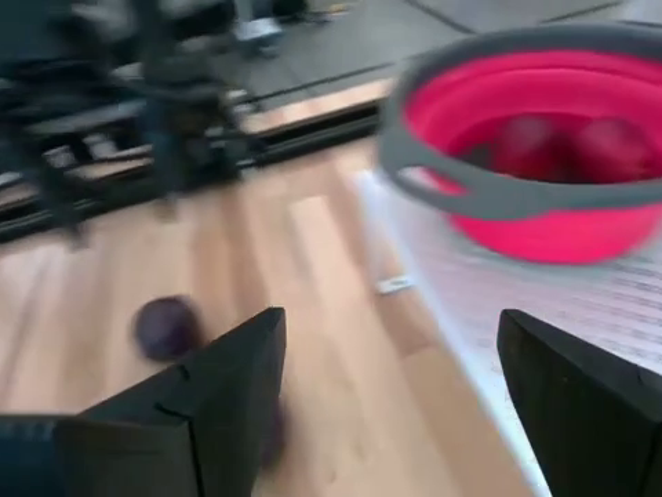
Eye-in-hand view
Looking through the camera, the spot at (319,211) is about 566 millimeters away.
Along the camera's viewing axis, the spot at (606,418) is 66 millimeters out.
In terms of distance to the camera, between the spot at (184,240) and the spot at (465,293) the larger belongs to the spot at (184,240).
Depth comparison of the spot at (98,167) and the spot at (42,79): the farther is the spot at (98,167).
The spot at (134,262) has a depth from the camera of 557 millimeters.
